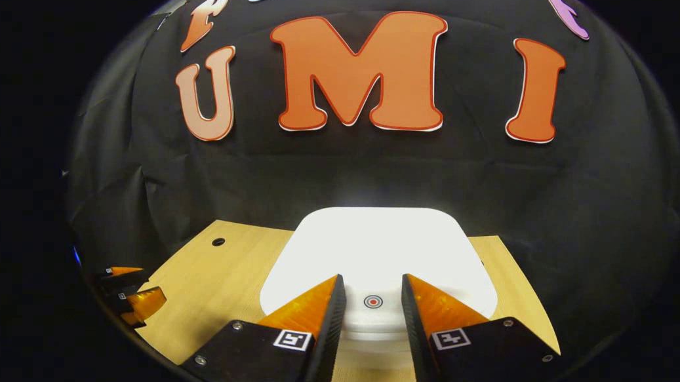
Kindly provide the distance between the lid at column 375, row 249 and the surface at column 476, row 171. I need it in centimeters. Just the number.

36.2

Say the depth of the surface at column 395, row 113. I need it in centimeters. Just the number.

36.8

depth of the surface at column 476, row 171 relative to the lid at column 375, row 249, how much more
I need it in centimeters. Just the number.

20.3

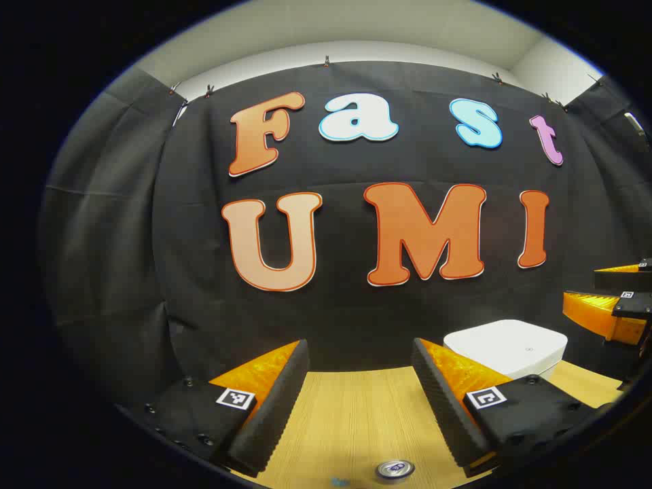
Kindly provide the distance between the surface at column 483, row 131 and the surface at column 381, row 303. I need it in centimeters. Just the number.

48.2

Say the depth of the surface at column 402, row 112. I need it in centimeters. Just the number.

35.5

